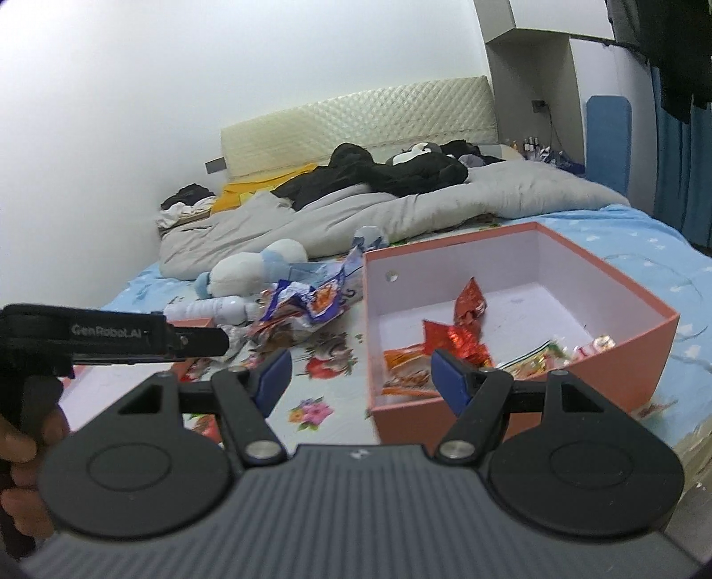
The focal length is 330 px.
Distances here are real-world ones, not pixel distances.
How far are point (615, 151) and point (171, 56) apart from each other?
9.845 ft

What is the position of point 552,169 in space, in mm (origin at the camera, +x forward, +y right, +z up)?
(997, 691, 382)

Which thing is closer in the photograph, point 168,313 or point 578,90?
point 168,313

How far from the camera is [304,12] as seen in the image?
170.1 cm

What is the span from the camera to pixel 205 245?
3.479ft

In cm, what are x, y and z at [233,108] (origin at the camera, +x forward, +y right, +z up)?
(199.6, -88.7, 118.1)

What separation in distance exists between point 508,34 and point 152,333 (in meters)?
2.136

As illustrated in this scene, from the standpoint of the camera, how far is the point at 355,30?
5.755ft

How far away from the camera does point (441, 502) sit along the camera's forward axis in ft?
0.139

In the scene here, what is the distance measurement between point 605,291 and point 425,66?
2.062 metres

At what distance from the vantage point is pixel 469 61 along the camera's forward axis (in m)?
1.796

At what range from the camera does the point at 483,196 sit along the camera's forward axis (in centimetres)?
83.7

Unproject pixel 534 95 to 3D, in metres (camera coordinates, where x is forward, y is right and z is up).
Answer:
(1.785, 1.197, 1.232)

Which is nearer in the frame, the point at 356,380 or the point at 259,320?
the point at 356,380

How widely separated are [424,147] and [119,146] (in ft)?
5.975

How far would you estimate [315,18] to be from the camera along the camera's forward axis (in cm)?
172.0

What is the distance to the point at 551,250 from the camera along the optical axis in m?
0.466

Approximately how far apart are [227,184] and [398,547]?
7.722 feet

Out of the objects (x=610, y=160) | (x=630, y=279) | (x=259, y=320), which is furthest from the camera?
(x=610, y=160)

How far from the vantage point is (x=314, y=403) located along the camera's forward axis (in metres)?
0.407

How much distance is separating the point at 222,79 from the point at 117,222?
4.029ft

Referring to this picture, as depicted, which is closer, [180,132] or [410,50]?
[410,50]

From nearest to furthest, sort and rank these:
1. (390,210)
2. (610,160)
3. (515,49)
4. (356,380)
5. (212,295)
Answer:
(356,380) < (212,295) < (390,210) < (610,160) < (515,49)
